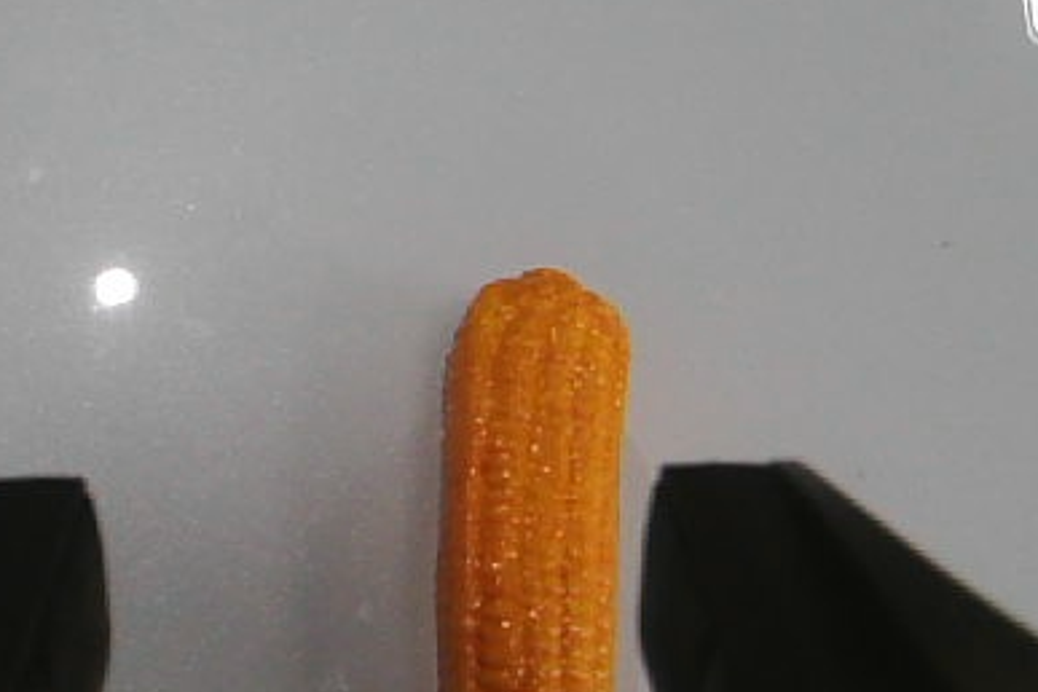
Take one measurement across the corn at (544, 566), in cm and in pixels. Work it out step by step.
Actual size ≈ 4.0 cm
Opposite edges: (437, 561), (616, 570)
Size in the image = √((616 - 437)² + (570 - 561)²) = 179 px
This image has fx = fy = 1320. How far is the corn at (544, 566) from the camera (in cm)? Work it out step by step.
Distance = focal length · actual size / size in the image = 1320 · 4.0 / 179 = 29.5 cm
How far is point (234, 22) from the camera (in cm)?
43.7
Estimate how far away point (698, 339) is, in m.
0.37
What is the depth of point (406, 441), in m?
0.35
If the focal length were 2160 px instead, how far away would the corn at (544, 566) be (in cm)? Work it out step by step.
Distance = focal length · actual size / size in the image = 2160 · 4.0 / 179 = 48.3 cm
